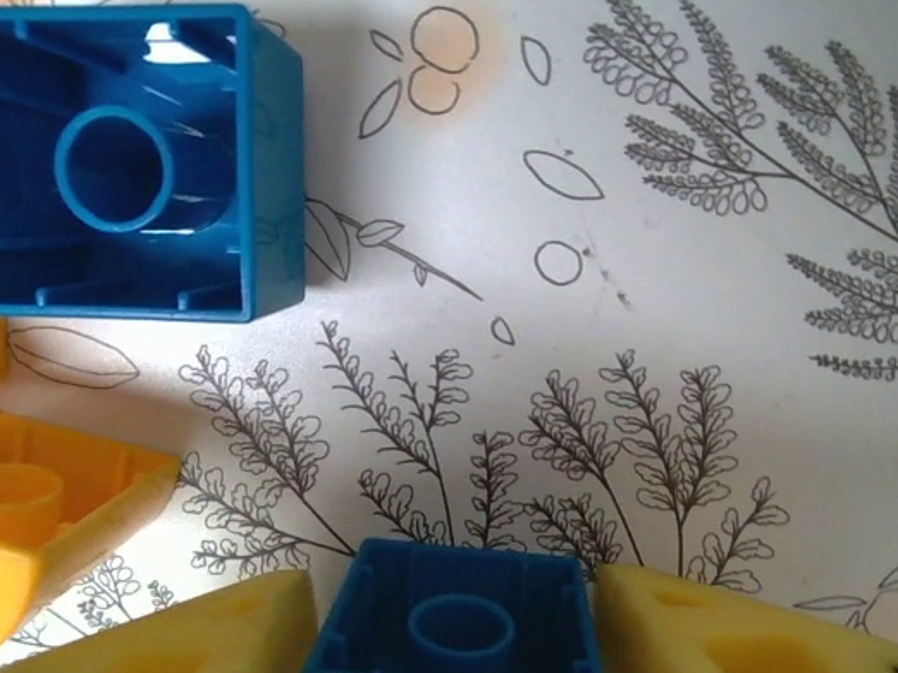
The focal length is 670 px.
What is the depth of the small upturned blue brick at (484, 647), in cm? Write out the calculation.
True size ≈ 3.1 cm
Edge pixels: (315, 647), (599, 647)
Size in pixels = 599 − 315 = 284 px
Depth = focal length × true size / size in pixels = 670 × 3.1 / 284 = 7.3 cm
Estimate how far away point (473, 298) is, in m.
0.09
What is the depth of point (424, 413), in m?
0.09
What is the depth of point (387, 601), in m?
0.09
